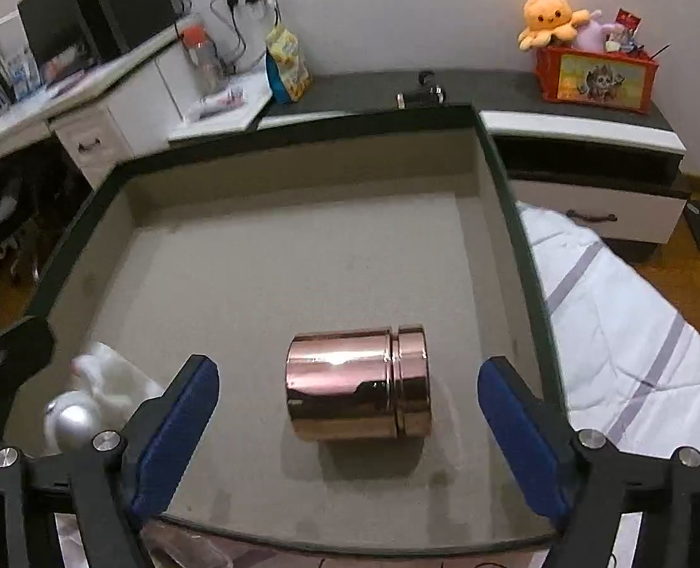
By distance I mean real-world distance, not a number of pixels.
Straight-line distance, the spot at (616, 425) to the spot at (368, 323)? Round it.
about 13 cm
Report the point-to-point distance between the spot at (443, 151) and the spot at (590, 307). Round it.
about 13 cm
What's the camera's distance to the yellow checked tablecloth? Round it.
I can't see the yellow checked tablecloth here.
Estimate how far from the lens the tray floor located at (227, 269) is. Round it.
about 24 cm
